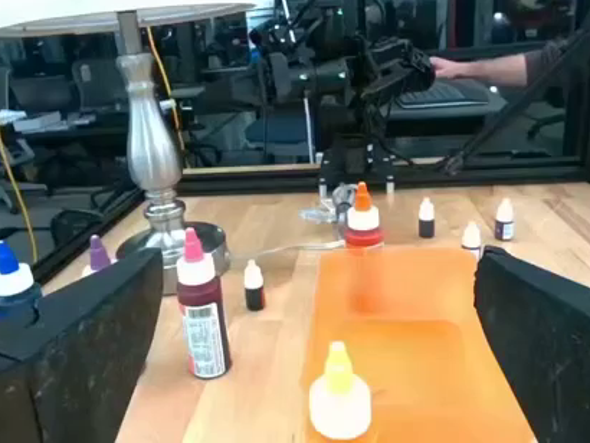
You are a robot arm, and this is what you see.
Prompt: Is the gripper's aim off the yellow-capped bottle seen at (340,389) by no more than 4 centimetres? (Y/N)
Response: N

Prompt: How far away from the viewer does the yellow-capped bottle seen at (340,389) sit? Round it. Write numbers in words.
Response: twenty centimetres

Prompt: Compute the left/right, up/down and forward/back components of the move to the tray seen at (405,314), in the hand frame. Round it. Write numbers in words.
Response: right ten centimetres, down nineteen centimetres, forward twenty-five centimetres

